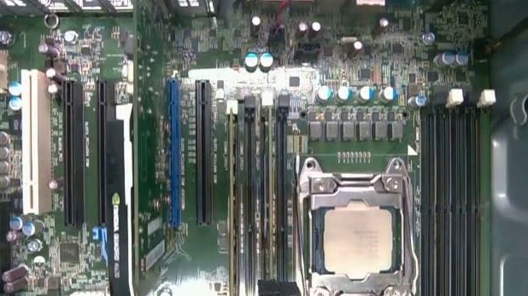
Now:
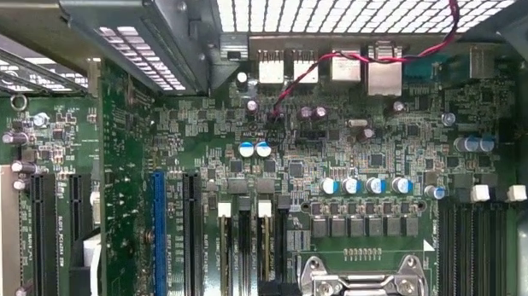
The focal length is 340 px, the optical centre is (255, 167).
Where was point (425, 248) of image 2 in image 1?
[409, 153]
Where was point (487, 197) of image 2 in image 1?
[461, 99]
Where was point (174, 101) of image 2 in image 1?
[188, 21]
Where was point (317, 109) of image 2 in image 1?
[313, 25]
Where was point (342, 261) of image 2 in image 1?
[335, 163]
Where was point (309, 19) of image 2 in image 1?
out of view
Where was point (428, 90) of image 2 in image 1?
[410, 14]
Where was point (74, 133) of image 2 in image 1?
[100, 49]
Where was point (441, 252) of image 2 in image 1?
[423, 155]
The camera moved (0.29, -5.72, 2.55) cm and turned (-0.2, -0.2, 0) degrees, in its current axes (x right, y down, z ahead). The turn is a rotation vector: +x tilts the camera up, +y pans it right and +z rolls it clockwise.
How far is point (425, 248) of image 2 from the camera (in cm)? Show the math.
Same point in image 1: (409, 153)
Lens distortion: small
Without the rotation = (409, 153) rotated by (0.2, 0.2, 0) degrees = (410, 152)
Disparity in y = 152 - 248 = -96 px
Pixels from centre = 152 - 167 = -15 px
Depth = (focal length × move down - pixels from centre × move ahead) / disparity = (340 × (-5.72) - (-15) × 2.55) / (-96) = (-1944.8 - (-38.25)) / (-96) = -1906.55 / (-96) = 19.9 cm
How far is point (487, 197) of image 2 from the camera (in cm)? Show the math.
Same point in image 1: (461, 99)
Lens distortion: small
Without the rotation = (461, 99) rotated by (0.2, 0.2, 0) degrees = (463, 98)
Disparity in y = 98 - 197 = -99 px
Pixels from centre = 98 - 167 = -69 px
Depth = (focal length × move down - pixels from centre × move ahead) / disparity = (340 × (-5.72) - (-69) × 2.55) / (-99) = (-1944.8 - (-175.95)) / (-99) = -1768.85 / (-99) = 17.9 cm
